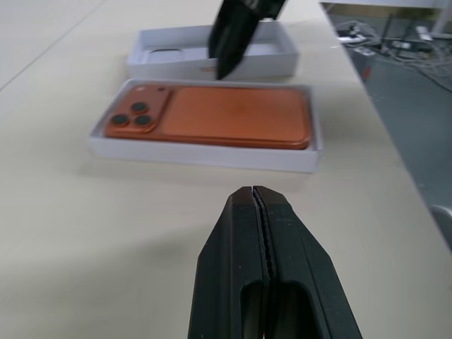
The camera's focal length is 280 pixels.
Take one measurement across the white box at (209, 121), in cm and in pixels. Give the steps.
Physical span ≈ 17.5 cm
Edge pixels: (102, 115), (320, 129)
Span in the image = √((320 - 102)² + (129 - 115)²) = 218 px
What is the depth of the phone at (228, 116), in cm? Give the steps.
Physical span ≈ 15.6 cm
Edge pixels: (113, 112), (309, 119)
Span in the image = √((309 - 113)² + (119 - 112)²) = 196 px
Distance = focal length × physical span / span in the image = 280 × 15.6 / 196 = 22.3 cm
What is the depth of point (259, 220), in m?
0.071
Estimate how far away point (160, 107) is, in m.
0.228
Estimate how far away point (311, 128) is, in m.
0.213
